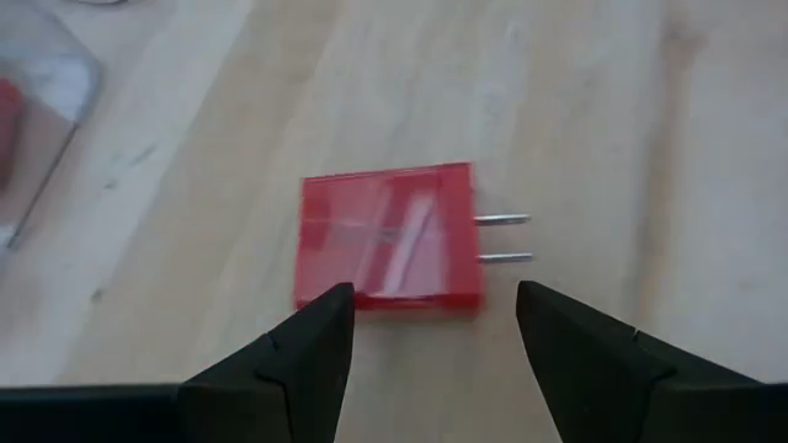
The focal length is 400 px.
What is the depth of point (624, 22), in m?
0.17
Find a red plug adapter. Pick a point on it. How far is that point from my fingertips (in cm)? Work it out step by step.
Where the fingertips would meet: pixel (434, 296), depth ≈ 11.0 cm
Red plug adapter: pixel (389, 231), depth ≈ 12.1 cm
Forward = object depth - fingertip depth = 12.1 - 11.0 = 1.1 cm
Right of the fingertips ≈ -1.2 cm
Down from the fingertips ≈ -1.7 cm
Straight-line distance = √(forward² + right² + down²) = √(1.1² + (-1.2)² + (-1.7)²) = 2.4 cm
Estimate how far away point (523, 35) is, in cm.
17.1
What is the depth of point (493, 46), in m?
0.17
